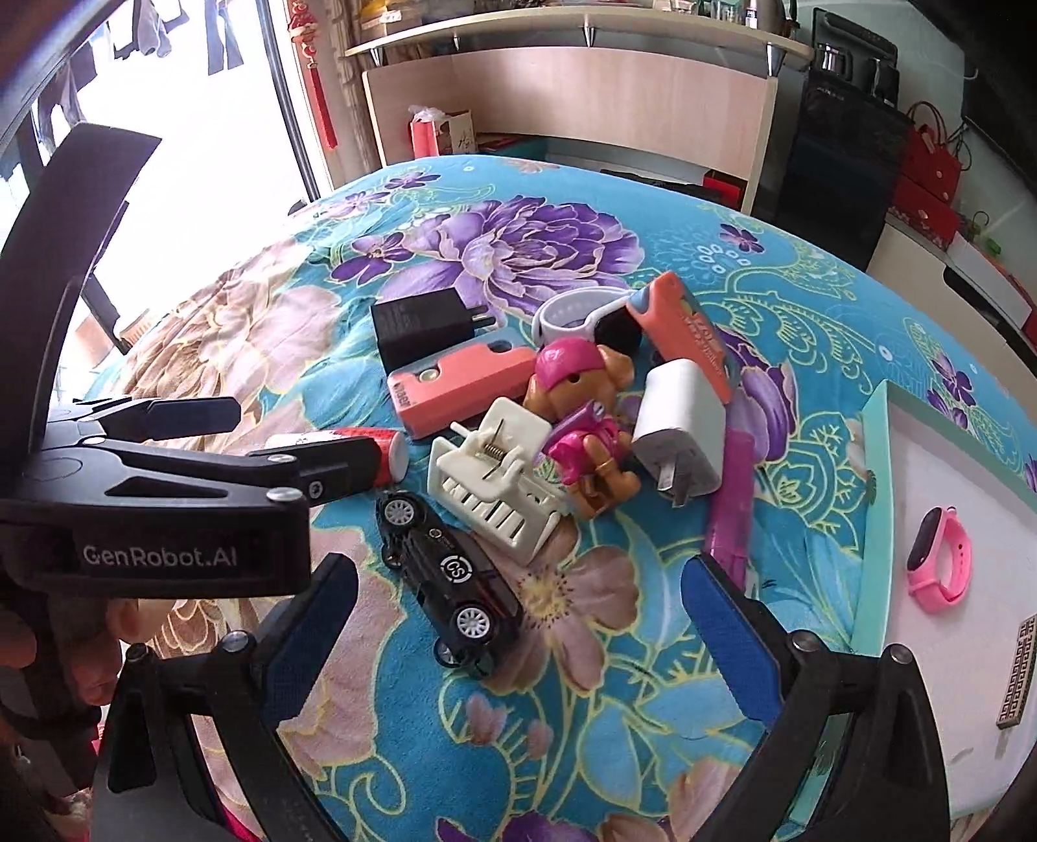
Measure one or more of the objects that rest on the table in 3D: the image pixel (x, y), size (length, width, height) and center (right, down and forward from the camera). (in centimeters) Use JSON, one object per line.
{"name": "white power adapter", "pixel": [678, 434], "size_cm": [5.4, 4.0, 3.6], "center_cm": [6.6, 0.7, 15.4]}

